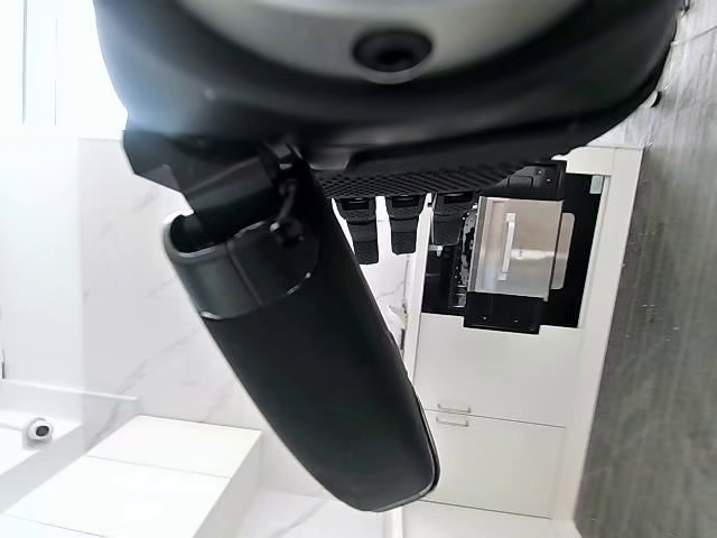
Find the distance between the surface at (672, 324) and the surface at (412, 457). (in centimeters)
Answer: Approx. 120.6 cm.
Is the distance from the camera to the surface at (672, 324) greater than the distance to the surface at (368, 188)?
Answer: Yes.
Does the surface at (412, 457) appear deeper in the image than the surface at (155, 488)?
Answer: No.
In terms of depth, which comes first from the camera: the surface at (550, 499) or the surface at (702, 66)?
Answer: The surface at (702, 66).
